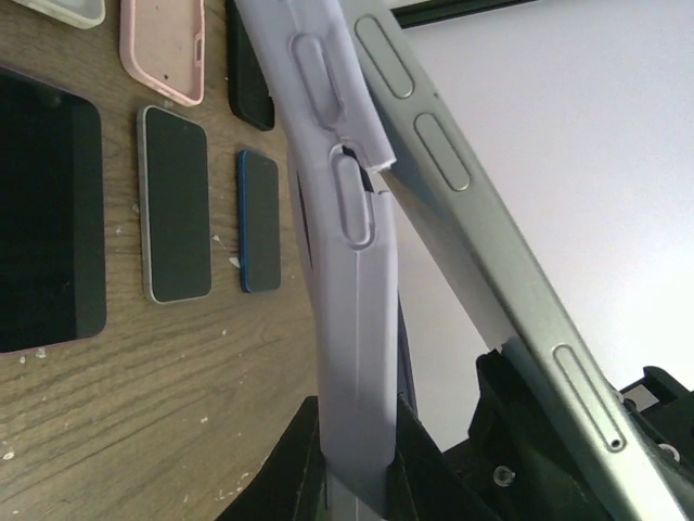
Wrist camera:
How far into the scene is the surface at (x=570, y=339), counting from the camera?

Around 3.6 inches

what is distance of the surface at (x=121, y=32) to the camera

Around 11.6 inches

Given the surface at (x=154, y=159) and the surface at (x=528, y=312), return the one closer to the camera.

The surface at (x=528, y=312)

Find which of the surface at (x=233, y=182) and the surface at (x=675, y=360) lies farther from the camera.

The surface at (x=675, y=360)

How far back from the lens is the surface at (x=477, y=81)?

Around 30.9 inches

